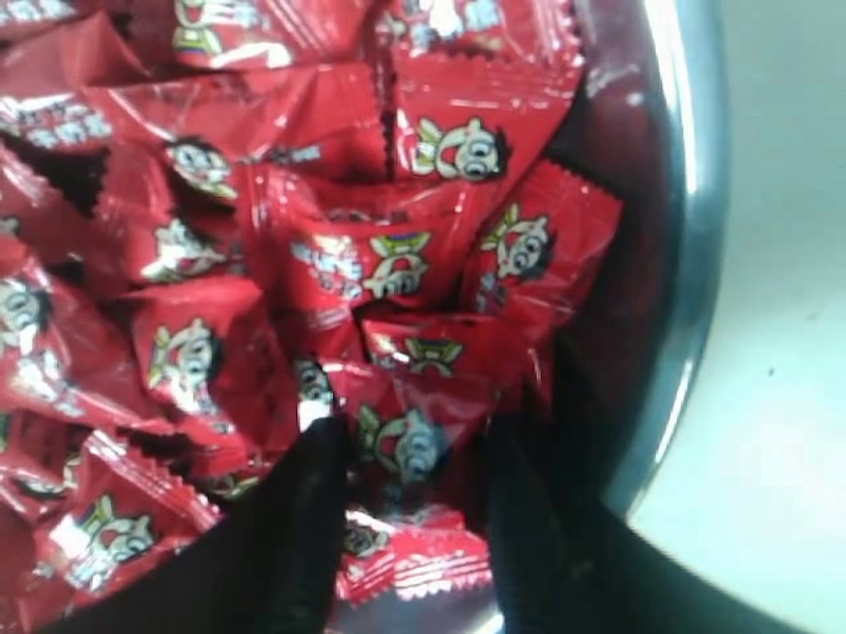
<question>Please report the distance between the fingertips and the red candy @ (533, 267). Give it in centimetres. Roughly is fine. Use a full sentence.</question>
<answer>The distance from the fingertips to the red candy @ (533, 267) is 4cm.</answer>
